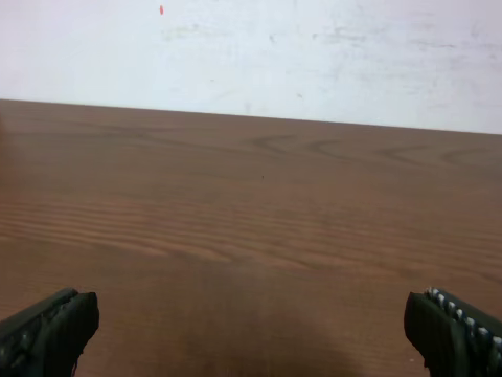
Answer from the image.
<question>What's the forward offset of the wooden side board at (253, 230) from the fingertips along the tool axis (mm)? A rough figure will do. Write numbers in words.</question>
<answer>two hundred thirty-seven millimetres</answer>
